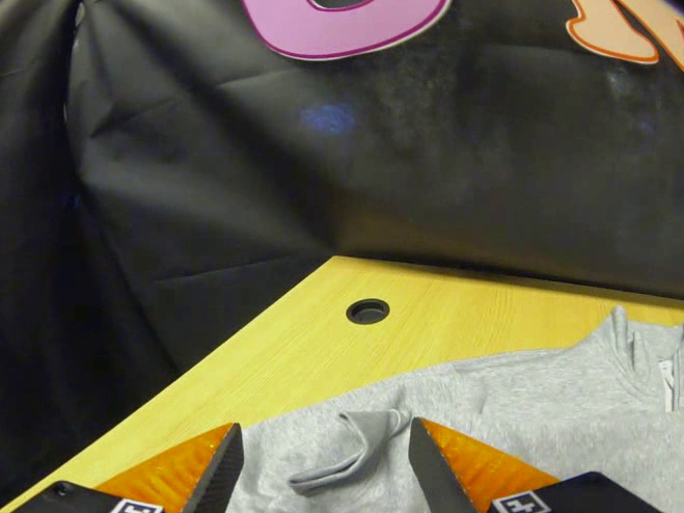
[request] Depth reading at pixel (348, 270)?
(A) 97.9 cm
(B) 200.0 cm
(C) 47.9 cm
[reply] C
[request] What is the distance between the camera and the grey garment at (542, 415)?
(A) 73.5 cm
(B) 37.5 cm
(C) 19.1 cm
(D) 9.7 cm
[reply] C
[request] Give me the range from the camera to pixel (516, 288).
(A) 20.3 cm
(B) 37.4 cm
[reply] B
[request] Which is closer: pixel (224, 387), pixel (98, 166)?
(A) pixel (98, 166)
(B) pixel (224, 387)
[reply] B
